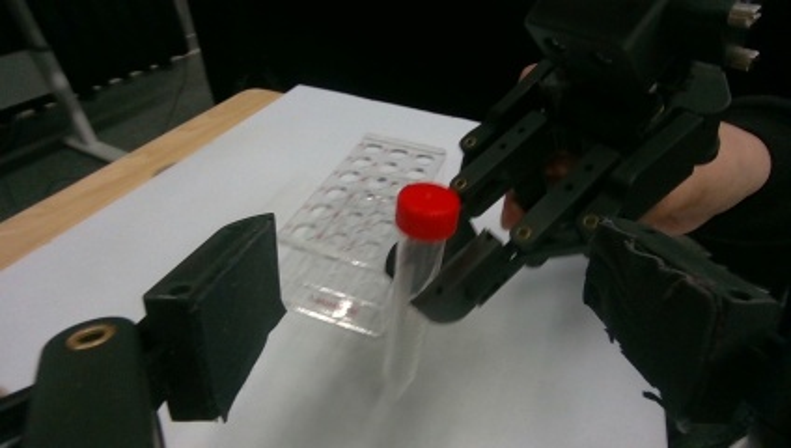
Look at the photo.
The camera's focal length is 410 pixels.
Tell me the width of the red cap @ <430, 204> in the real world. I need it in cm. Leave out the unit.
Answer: 2
